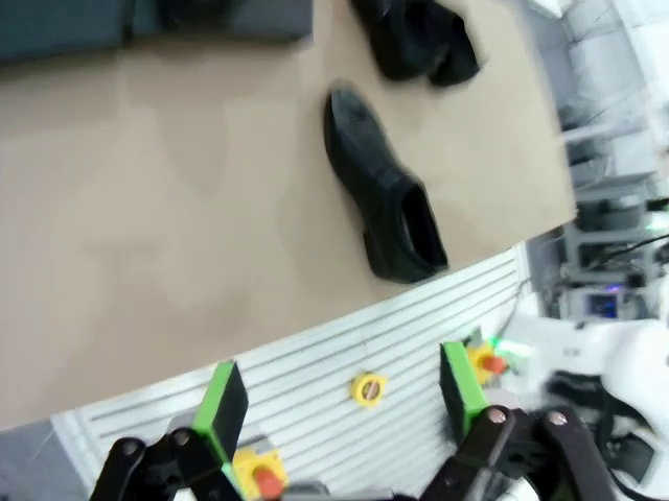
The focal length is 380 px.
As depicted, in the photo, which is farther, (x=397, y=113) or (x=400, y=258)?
(x=397, y=113)

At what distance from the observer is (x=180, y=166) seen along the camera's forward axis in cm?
38.1

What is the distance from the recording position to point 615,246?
7.401 feet

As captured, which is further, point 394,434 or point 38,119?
point 394,434

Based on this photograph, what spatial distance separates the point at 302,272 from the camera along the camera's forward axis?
1.488 feet

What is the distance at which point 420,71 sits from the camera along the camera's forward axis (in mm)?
479

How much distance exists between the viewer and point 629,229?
213.5 centimetres

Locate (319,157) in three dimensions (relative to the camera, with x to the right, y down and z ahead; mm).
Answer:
(-22, -125, 466)

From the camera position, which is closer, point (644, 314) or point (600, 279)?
point (644, 314)

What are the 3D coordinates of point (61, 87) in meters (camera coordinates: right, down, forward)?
(-0.300, -0.185, 0.306)

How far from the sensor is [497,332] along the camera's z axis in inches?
32.70

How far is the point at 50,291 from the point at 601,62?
4.167 metres

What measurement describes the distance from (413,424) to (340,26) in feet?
2.419

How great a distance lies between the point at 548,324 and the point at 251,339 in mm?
667

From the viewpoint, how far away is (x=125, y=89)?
0.345m

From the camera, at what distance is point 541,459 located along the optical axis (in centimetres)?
8.5

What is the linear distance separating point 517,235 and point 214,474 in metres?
0.707
